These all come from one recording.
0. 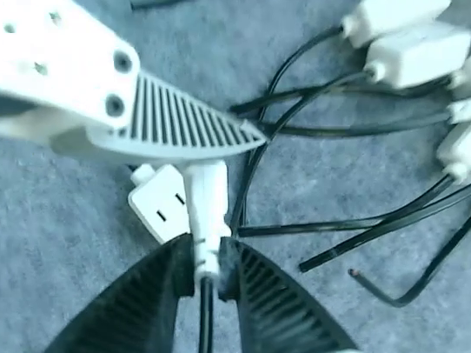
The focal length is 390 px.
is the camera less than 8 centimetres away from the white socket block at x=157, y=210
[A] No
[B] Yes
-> [A] No
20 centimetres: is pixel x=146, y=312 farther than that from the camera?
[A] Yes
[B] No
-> [B] No
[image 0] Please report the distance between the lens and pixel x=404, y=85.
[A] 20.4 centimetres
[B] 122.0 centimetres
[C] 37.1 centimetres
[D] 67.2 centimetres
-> [A] 20.4 centimetres
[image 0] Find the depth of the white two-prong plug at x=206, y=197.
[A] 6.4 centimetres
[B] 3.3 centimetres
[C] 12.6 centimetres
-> [C] 12.6 centimetres
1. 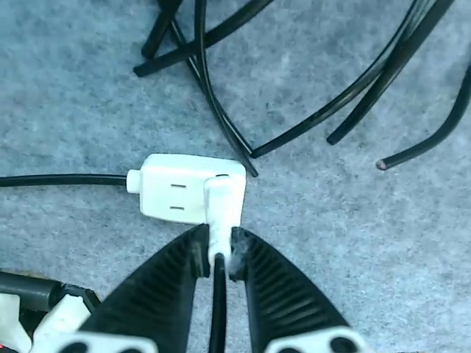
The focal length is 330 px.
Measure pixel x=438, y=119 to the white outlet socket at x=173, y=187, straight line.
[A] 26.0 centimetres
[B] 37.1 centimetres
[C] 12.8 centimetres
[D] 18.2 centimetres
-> [C] 12.8 centimetres
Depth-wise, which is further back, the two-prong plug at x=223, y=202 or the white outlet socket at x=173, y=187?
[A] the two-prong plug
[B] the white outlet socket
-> [B] the white outlet socket
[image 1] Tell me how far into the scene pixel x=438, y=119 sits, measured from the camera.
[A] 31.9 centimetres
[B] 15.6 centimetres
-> [B] 15.6 centimetres
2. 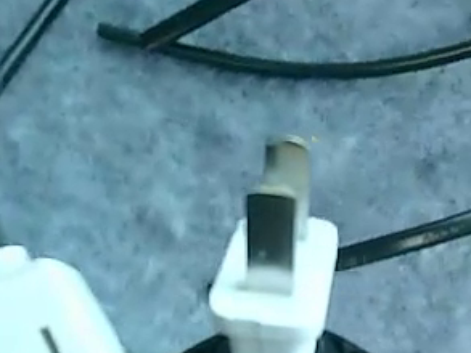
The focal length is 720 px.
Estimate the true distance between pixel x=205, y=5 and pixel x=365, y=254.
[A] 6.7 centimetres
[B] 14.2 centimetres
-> [A] 6.7 centimetres
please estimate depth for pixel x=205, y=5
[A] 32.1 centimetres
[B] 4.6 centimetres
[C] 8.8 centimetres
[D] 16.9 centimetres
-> [D] 16.9 centimetres
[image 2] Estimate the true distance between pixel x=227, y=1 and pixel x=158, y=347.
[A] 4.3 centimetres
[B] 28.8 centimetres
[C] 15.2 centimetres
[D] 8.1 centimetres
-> [D] 8.1 centimetres
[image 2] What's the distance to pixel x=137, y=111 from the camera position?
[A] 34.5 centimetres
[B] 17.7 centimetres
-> [B] 17.7 centimetres
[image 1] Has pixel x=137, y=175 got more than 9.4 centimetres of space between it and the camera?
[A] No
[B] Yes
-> [B] Yes
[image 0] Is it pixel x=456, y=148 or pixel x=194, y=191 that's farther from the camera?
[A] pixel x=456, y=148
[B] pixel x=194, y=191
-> [A] pixel x=456, y=148
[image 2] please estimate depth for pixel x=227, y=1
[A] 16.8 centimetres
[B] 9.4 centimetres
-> [A] 16.8 centimetres
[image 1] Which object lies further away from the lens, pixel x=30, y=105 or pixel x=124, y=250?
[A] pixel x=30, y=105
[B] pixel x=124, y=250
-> [B] pixel x=124, y=250
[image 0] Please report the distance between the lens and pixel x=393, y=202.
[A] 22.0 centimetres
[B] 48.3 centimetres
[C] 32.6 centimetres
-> [A] 22.0 centimetres
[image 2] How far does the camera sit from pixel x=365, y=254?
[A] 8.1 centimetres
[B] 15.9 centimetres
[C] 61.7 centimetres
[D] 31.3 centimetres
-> [B] 15.9 centimetres
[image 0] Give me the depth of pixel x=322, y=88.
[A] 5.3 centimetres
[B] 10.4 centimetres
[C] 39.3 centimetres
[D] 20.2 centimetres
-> [D] 20.2 centimetres
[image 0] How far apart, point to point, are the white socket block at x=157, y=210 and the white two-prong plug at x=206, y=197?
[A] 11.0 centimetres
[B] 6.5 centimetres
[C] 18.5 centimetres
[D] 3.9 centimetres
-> [B] 6.5 centimetres
